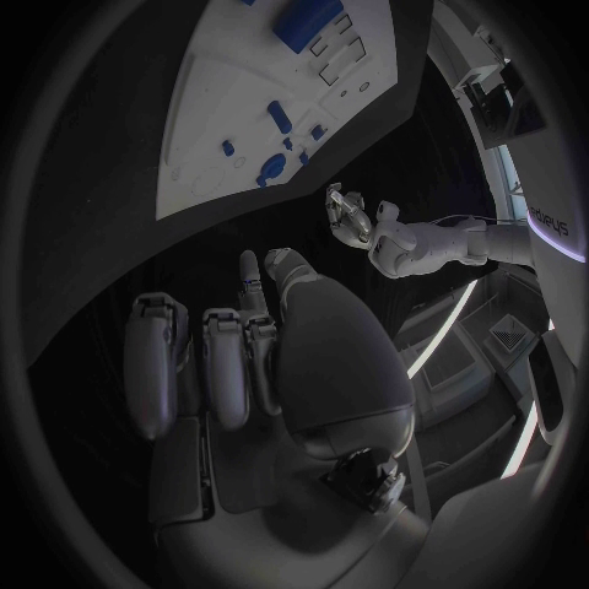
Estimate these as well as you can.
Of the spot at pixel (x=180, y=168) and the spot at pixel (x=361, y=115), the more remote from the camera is the spot at pixel (x=361, y=115).
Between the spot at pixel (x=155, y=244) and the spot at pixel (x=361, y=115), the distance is 21.2 inches.
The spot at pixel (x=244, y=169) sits 10.7 inches from the camera.
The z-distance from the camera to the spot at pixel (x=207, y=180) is 9.0 inches.
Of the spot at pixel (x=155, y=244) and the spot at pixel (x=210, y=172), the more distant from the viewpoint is the spot at pixel (x=155, y=244).
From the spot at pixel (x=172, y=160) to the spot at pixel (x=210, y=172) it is 3.5 inches.
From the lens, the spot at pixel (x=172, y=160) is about 5.2 inches away.
